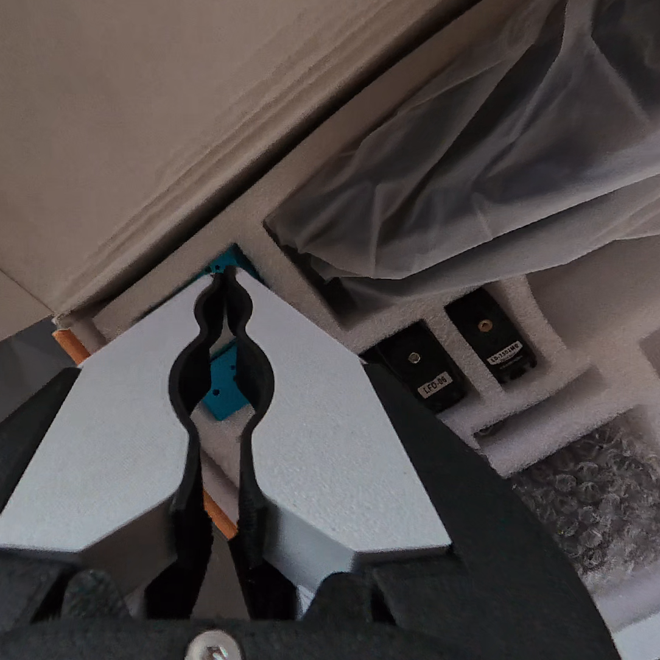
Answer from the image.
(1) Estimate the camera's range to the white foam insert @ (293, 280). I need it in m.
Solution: 0.21 m.
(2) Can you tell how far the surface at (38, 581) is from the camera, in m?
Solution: 0.06 m.
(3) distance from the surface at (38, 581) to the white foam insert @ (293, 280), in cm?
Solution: 16 cm.
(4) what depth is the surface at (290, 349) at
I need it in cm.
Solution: 10 cm.
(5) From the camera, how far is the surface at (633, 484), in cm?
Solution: 26 cm.
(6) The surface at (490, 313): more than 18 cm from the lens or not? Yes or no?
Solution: Yes.
